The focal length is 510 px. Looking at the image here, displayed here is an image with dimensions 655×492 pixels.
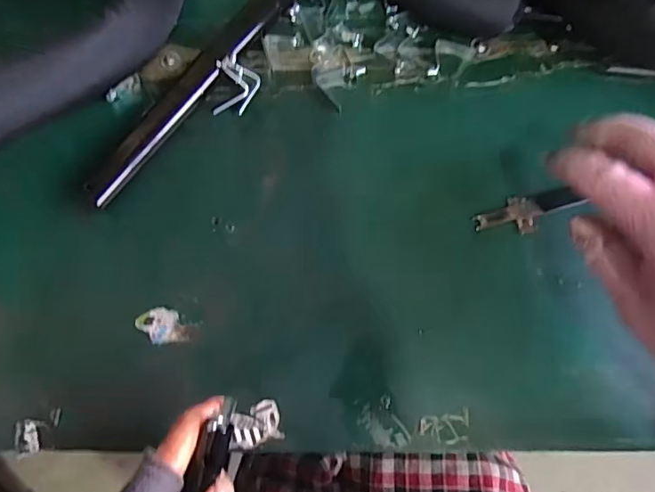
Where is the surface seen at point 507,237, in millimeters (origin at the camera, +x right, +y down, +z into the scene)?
(116, -5, 327)

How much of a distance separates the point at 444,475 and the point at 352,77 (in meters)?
0.308

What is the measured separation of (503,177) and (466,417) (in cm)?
15.6

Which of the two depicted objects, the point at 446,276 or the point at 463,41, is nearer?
the point at 446,276

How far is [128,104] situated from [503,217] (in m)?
0.273

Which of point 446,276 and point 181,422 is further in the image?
point 446,276

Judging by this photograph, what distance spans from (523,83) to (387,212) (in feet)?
0.468

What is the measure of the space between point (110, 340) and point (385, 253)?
178mm

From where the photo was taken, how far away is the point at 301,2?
0.382 meters

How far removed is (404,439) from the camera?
0.963 ft

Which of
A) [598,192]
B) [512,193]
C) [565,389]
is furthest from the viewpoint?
[512,193]

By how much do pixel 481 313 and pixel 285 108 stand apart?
192 millimetres

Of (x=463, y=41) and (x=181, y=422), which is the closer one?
(x=181, y=422)

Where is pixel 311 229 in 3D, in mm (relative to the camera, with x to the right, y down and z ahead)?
(-10, -11, 330)

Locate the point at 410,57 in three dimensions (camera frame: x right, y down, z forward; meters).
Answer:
(0.060, -0.136, 0.365)

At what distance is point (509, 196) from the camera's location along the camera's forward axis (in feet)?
1.095

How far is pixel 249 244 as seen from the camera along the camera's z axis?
0.331 m

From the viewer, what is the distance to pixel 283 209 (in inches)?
13.20

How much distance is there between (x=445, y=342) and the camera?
1.018ft

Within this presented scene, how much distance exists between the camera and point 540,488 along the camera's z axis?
0.919 metres

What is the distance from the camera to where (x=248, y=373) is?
308 mm

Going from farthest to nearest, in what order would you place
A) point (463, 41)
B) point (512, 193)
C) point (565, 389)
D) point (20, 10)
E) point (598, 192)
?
point (20, 10)
point (463, 41)
point (512, 193)
point (565, 389)
point (598, 192)

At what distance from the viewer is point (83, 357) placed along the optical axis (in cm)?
31.1
